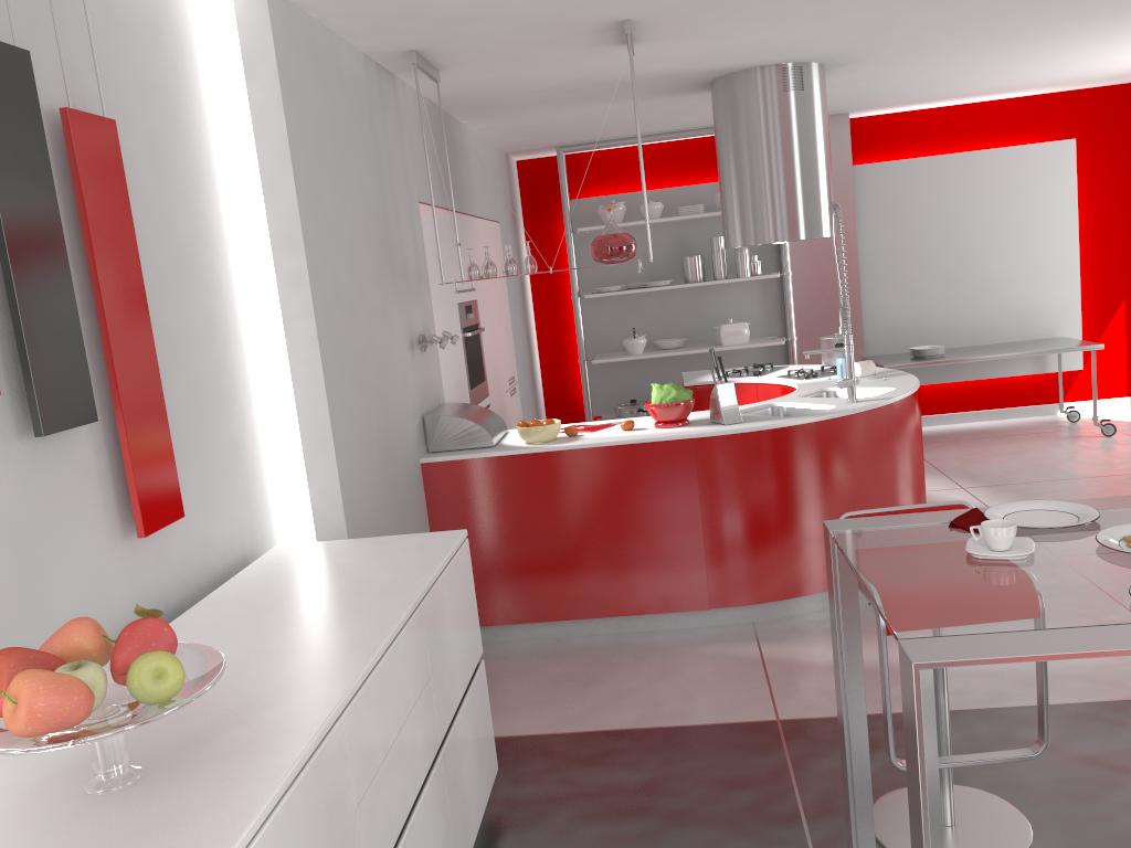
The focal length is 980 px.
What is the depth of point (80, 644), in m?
1.615
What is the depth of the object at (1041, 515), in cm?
202.0
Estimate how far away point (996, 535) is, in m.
1.826
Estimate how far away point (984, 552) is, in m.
1.845
